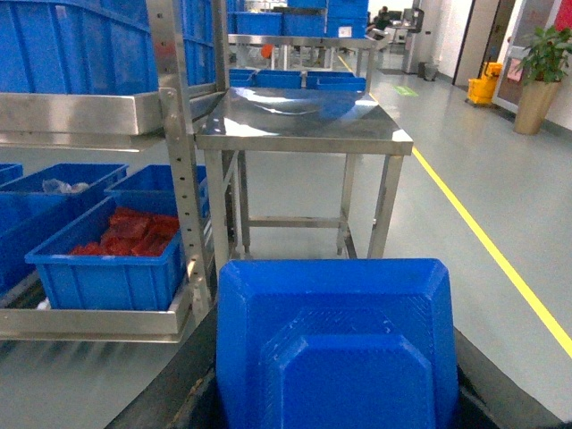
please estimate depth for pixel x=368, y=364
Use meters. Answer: 0.062 meters
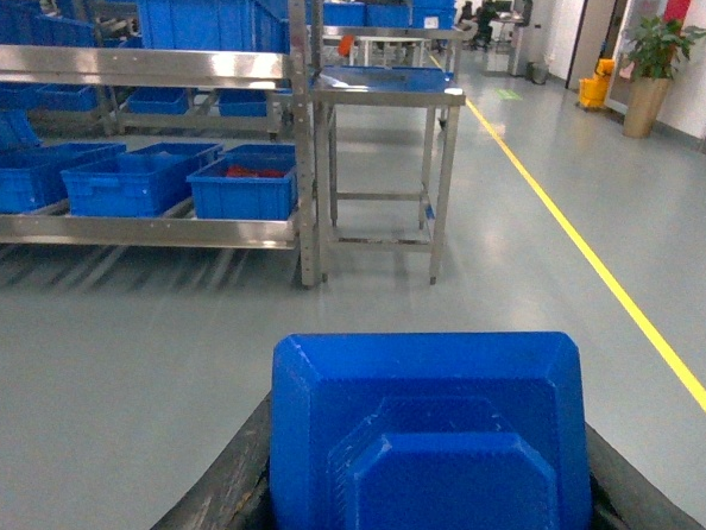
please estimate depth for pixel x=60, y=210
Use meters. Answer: 1.852 meters
